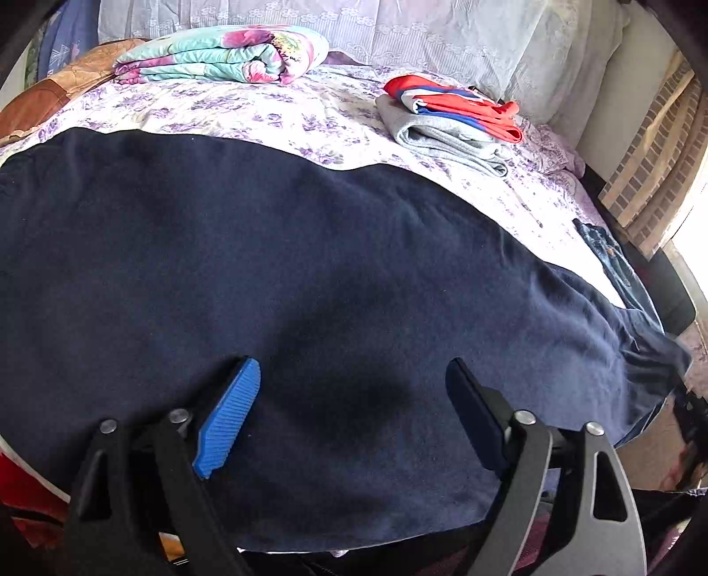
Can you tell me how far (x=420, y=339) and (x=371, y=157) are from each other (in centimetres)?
23.0

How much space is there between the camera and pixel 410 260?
0.496 feet

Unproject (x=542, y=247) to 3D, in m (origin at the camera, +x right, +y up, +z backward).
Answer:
(0.248, 0.057, -0.289)

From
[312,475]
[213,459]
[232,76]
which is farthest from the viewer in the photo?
[232,76]

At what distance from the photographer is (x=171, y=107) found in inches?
9.43

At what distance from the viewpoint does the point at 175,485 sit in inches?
1.62

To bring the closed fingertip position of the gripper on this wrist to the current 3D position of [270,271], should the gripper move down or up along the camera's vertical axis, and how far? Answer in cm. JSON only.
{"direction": "up", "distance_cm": 4.4}

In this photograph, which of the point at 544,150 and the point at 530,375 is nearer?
the point at 530,375

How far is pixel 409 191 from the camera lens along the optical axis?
0.185m

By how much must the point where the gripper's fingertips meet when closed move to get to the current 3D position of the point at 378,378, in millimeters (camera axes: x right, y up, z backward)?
(12, -3, 15)

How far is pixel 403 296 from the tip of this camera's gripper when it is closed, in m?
0.043

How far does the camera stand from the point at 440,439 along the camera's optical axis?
108mm

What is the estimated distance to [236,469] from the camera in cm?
7.9

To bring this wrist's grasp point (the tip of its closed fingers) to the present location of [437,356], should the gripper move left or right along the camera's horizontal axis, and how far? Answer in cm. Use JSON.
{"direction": "right", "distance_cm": 4.3}

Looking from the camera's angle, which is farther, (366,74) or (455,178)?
(366,74)

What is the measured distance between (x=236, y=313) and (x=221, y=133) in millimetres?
205

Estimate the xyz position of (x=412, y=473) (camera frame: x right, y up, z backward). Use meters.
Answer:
(0.026, -0.078, -0.096)

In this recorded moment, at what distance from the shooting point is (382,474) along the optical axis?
0.305 ft

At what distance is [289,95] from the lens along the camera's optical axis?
0.329 meters

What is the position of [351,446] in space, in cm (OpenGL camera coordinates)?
(0.0, -6.2, -9.7)

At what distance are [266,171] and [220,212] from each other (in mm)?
39

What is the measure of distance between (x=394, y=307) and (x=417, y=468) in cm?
7.8

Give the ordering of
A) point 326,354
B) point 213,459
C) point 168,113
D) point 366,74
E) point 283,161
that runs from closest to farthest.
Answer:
point 213,459 < point 326,354 < point 283,161 < point 168,113 < point 366,74

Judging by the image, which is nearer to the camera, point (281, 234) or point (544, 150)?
point (281, 234)

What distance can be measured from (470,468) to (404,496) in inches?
1.49

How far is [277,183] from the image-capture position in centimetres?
13.3

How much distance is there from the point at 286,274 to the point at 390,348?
0.192 feet
